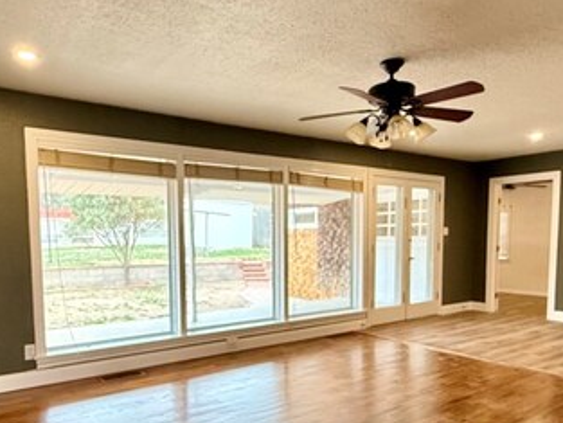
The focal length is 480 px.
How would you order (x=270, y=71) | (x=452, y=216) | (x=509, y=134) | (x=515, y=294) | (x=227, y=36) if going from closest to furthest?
(x=227, y=36) < (x=270, y=71) < (x=509, y=134) < (x=452, y=216) < (x=515, y=294)

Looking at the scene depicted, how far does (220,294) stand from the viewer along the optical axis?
5.00m

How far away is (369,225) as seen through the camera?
638 centimetres

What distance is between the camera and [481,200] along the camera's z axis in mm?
7982

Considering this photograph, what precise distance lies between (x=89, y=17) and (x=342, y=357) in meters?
3.71

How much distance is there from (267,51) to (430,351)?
351 cm

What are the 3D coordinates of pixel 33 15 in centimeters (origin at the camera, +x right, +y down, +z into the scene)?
(-133, -102, 259)

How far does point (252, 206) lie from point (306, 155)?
3.21ft

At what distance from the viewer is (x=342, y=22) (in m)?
2.81

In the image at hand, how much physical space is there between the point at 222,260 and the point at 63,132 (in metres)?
1.95

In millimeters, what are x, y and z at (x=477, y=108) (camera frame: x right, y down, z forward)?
(1768, -892, 4659)

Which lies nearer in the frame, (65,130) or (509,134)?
(65,130)

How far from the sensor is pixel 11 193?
12.3 ft

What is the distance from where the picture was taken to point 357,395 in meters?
3.60

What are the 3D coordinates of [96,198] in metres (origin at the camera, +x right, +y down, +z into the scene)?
(-1.68, -0.09, 4.21)

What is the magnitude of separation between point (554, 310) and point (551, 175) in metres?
1.90

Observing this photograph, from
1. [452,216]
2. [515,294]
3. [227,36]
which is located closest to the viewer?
[227,36]

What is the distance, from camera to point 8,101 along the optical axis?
3.79 meters

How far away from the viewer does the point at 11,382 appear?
358 cm

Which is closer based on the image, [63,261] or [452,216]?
[63,261]

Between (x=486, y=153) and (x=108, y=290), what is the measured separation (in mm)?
5607

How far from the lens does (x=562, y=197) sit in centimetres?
694
